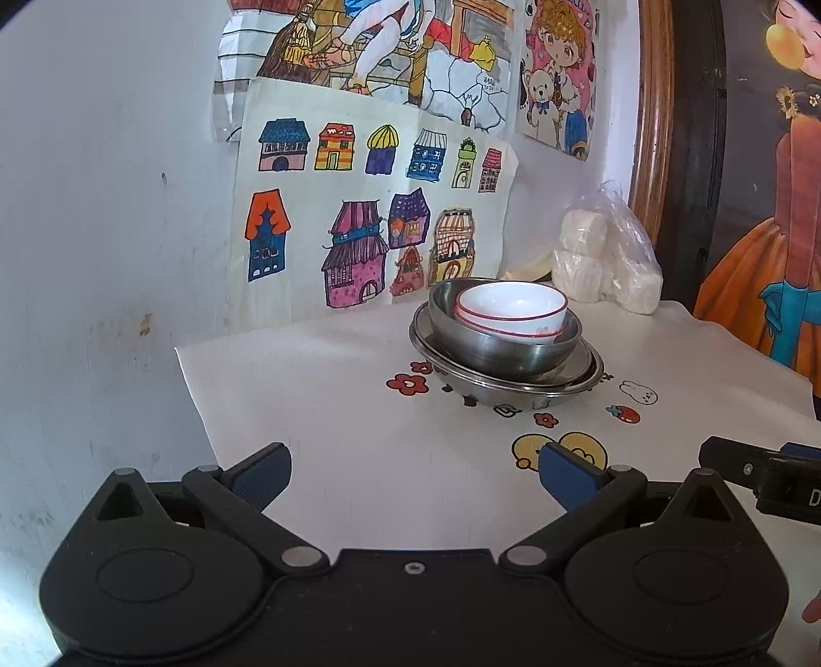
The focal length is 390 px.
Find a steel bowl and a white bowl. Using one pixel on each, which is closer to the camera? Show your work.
Steel bowl: at (497, 357), depth: about 26.2 cm
White bowl: at (506, 307), depth: about 29.1 cm
Comparison: 26.2 < 29.1
Closer to the camera: steel bowl
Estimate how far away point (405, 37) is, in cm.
30.2
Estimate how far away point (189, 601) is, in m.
0.042
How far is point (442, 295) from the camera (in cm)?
31.5
